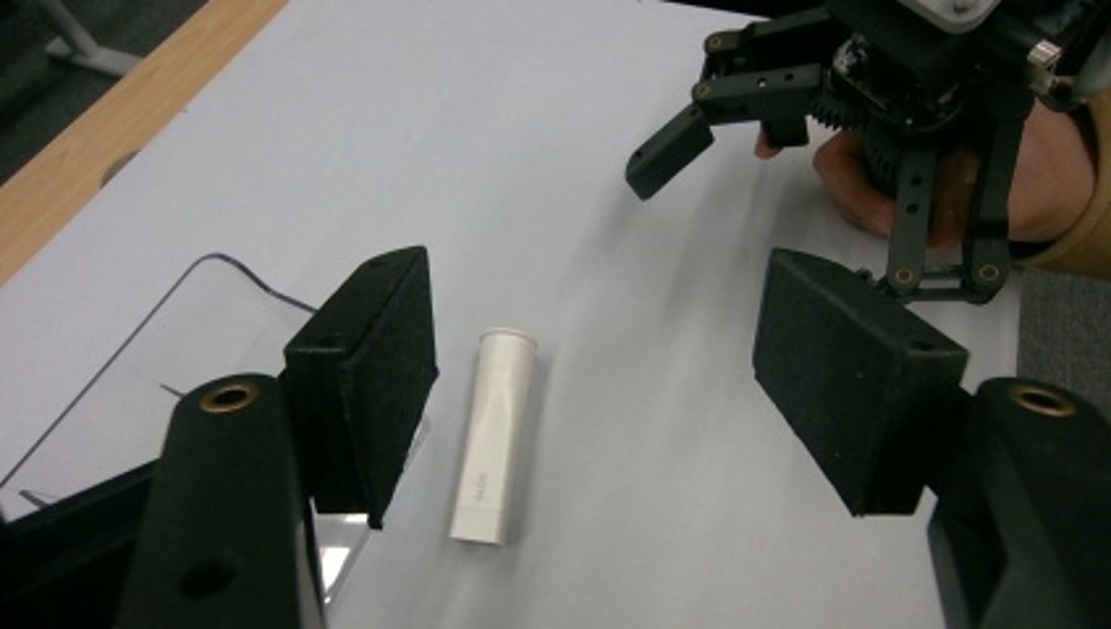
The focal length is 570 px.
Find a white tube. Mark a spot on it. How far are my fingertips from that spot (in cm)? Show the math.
Where the fingertips would meet: pixel (581, 290), depth ≈ 10.8 cm
White tube: pixel (493, 436), depth ≈ 23.4 cm
Ahead = object depth − fingertip depth = 23.4 − 10.8 = 12.6 cm
Right of the fingertips ≈ -3.0 cm
Down from the fingertips ≈ 5.4 cm
Distance = √(ahead² + right² + down²) = √(12.6² + (-3.0)² + 5.4²) = 14.0 cm
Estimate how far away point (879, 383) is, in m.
0.076
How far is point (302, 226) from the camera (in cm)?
32.4
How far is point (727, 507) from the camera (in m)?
0.234
